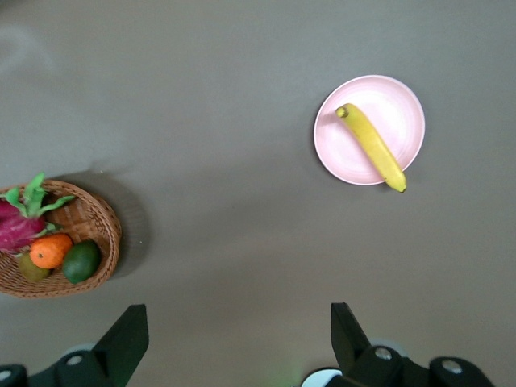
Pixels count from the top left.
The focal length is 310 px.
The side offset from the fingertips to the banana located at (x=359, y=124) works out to 18.3cm right.
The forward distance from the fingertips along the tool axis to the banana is 38.3cm.
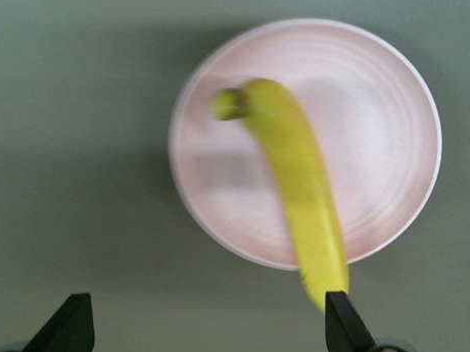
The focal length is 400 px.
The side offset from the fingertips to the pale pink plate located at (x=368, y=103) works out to 11.0cm right.
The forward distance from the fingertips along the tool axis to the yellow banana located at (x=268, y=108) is 10.2cm.
